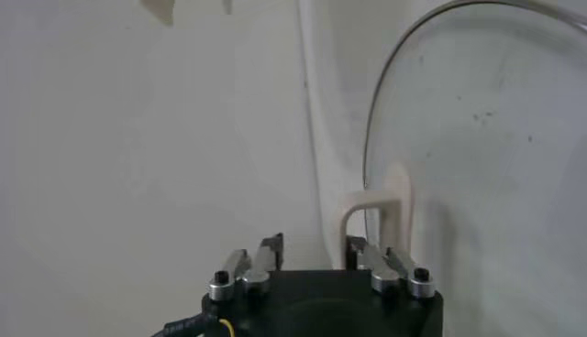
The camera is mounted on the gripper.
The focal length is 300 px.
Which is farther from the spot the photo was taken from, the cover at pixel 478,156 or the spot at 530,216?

the cover at pixel 478,156

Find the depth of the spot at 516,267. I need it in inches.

about 6.1 in

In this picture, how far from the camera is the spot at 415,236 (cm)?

about 26.1 cm

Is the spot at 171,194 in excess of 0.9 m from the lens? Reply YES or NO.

NO

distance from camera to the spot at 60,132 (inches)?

about 22.1 in

